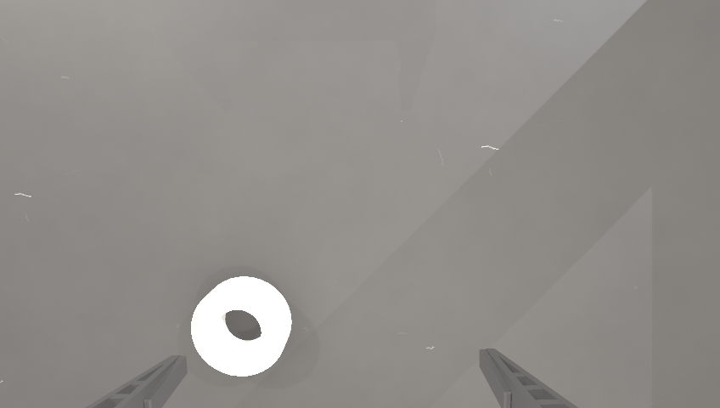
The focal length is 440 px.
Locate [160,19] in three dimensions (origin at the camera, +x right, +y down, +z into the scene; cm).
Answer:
(-13.3, -12.3, 29.0)

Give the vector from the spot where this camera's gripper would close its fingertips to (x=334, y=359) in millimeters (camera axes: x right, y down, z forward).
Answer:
(-11, 65, 182)

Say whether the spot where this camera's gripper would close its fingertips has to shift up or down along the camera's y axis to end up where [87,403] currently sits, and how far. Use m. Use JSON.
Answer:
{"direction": "down", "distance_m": 0.103}

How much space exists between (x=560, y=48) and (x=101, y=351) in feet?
1.289

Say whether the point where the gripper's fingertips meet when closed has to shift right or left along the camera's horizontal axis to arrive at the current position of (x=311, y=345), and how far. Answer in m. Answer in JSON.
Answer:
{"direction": "left", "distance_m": 0.027}

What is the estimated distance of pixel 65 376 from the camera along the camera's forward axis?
33.4 cm

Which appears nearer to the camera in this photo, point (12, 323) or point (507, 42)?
point (507, 42)

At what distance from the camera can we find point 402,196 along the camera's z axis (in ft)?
0.995

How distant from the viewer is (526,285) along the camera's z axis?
310mm

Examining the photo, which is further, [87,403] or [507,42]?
[87,403]

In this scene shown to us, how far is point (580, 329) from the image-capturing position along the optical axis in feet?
1.029

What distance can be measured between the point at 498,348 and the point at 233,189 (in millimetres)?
223

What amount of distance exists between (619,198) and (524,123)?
8.4cm

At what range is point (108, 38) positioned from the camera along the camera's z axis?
294 mm

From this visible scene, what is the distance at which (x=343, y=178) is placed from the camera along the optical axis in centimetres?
30.3

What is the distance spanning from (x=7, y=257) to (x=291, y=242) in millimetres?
212

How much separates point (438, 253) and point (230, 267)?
150mm

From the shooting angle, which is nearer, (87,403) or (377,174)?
(377,174)

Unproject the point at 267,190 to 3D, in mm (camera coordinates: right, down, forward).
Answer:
(-65, -9, 306)

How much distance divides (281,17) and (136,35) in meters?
0.099

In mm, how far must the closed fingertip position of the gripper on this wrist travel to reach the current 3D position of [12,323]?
317

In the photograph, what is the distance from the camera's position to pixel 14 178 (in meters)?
0.311

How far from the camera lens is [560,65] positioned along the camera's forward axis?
0.286m

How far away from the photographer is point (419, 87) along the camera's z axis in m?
0.291

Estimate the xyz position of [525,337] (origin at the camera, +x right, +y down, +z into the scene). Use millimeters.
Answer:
(120, 97, 316)
